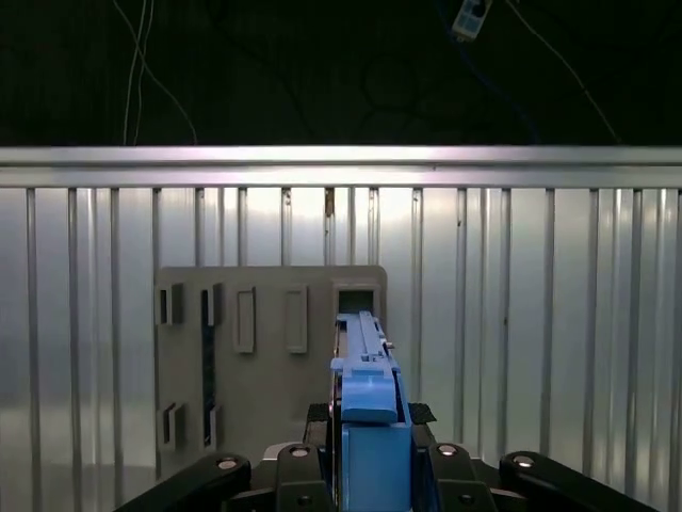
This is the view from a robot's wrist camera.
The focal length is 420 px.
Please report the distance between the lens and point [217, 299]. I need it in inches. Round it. 15 in
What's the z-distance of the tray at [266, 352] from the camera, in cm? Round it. 38 cm
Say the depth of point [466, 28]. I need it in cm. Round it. 116 cm
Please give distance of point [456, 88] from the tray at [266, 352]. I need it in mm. 1042 mm
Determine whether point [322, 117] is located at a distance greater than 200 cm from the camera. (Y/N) N
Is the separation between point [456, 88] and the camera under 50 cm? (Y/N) N
